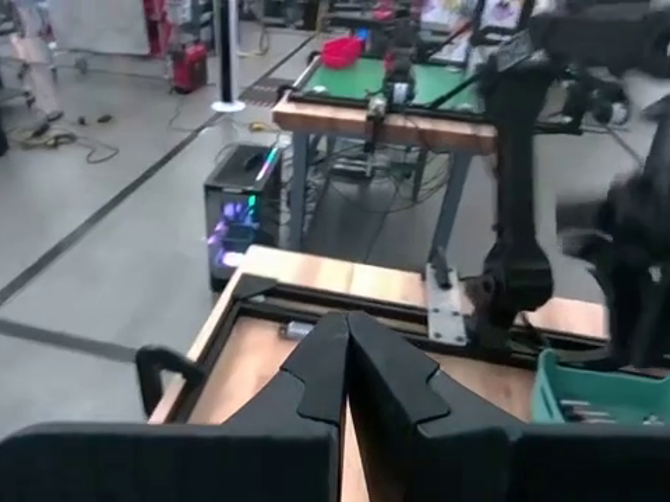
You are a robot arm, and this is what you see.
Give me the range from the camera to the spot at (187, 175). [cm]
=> I'd say 296.7 cm.
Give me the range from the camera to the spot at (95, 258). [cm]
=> I'd say 213.4 cm.
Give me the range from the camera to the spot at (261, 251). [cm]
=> I'd say 80.3 cm.
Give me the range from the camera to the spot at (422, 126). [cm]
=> I'd say 151.7 cm.
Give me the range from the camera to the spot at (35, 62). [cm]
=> I'd say 376.2 cm.
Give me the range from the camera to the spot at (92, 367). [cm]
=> I'd say 160.2 cm.
